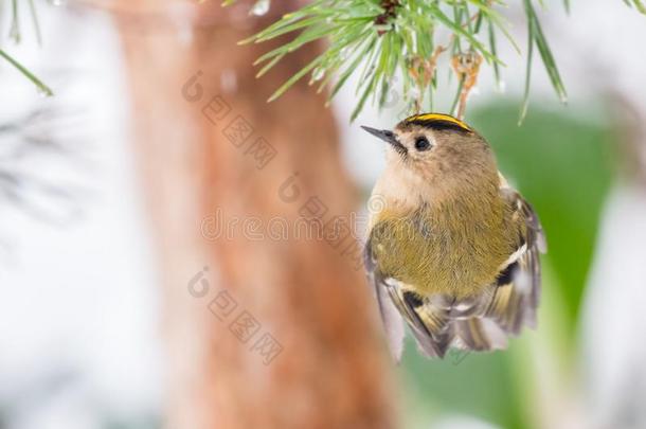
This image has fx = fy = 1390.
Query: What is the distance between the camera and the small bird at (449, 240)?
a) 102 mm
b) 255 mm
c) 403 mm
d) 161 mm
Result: c
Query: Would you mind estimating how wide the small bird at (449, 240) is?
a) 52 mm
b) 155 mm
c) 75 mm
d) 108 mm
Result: a
